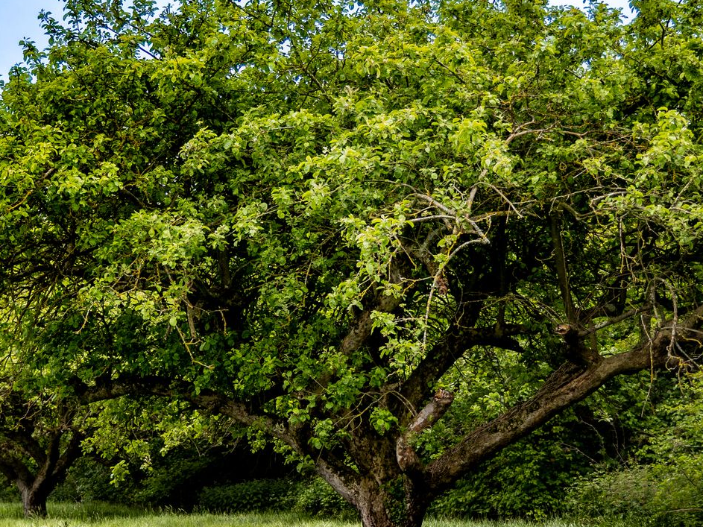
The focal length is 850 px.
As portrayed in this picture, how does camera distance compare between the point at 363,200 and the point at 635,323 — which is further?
the point at 635,323

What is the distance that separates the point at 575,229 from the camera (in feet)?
44.3

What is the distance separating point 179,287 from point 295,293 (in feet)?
5.09

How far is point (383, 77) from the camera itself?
11.9 m

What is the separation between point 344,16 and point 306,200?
4926 mm

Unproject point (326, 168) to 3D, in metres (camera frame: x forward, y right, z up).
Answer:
(10.42, -0.32, 1.16)

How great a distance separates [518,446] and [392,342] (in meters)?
16.0

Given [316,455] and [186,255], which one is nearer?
[186,255]

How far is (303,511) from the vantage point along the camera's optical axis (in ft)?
91.6

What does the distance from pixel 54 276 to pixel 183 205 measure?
3.09 metres

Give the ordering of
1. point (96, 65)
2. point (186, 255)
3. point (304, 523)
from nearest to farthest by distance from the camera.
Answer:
point (186, 255), point (96, 65), point (304, 523)

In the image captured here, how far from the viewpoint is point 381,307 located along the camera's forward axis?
1216 cm

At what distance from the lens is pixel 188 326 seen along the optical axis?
13.6 meters

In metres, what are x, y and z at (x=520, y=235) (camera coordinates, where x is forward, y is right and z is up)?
(13.61, 2.54, 0.44)

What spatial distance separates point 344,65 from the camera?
13.0m

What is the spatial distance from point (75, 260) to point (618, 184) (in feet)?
26.3

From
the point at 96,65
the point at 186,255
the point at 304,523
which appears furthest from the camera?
the point at 304,523

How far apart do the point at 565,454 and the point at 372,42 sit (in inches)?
605

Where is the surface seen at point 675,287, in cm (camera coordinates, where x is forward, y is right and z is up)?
(1286, 451, -33)

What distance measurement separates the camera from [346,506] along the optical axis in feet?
90.5

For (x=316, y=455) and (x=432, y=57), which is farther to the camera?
(x=316, y=455)

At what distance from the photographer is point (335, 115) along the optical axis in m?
12.4

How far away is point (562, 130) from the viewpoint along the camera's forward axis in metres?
11.2
